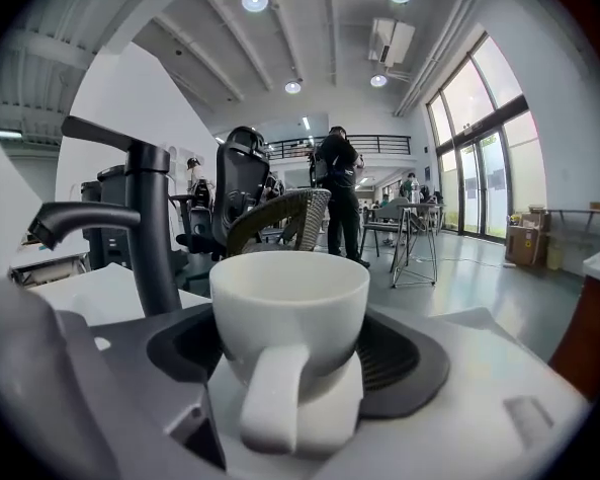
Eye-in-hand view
1. Give a pixel on the cup, and its distance along the optical axis in metres. (Use "N/A" if it's out of view.)
x=288, y=313, 0.05 m
2. Along the viewing direction, how far away is the point at x=184, y=132?
It's about 2.18 m away.
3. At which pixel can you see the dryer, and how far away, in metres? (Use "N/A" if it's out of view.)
N/A
4. Tell me how far into the scene the point at x=391, y=240 sits, measured from the camera.
Maybe 2.66 m.
